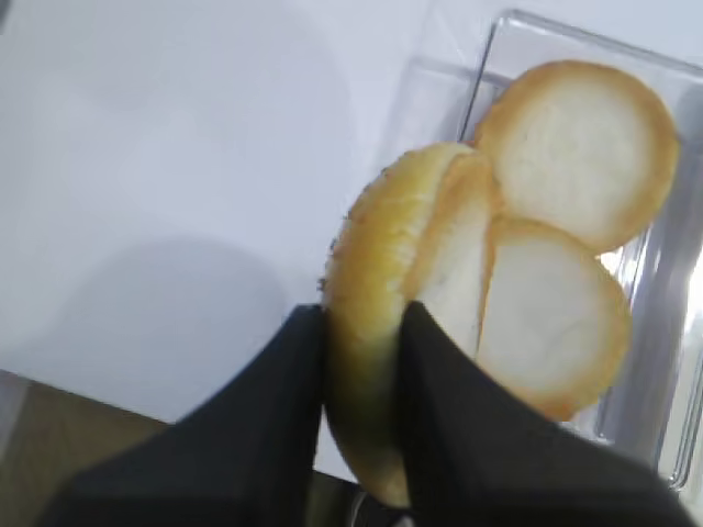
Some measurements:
Guess how far point [182, 433] is from the lens. (Unit: centimetres)
roughly 6.8 centimeters

Can you tell if point [400, 30] is more than 20 centimeters away from the camera?
yes

Judging from the image, how far is point [68, 199] from point [684, 100]? (Unit: centimetres)
roughly 34.8 centimeters

Point [121, 243] is how far from the camera? (Unit: centimetres)
roughly 29.6 centimeters

How far off is point [300, 96] from whoever took this picture? (Unit: centimetres)
roughly 30.5 centimeters

distance from camera to point [68, 199]? (Unit: centimetres)
roughly 29.9 centimeters

